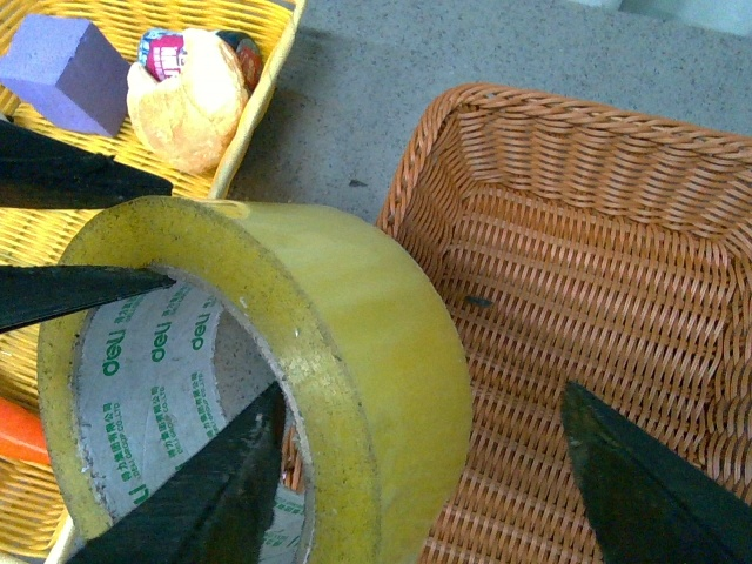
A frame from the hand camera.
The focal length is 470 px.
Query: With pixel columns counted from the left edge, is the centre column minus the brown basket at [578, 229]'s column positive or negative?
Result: negative
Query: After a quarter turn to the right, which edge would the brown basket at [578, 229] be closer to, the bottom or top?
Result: bottom
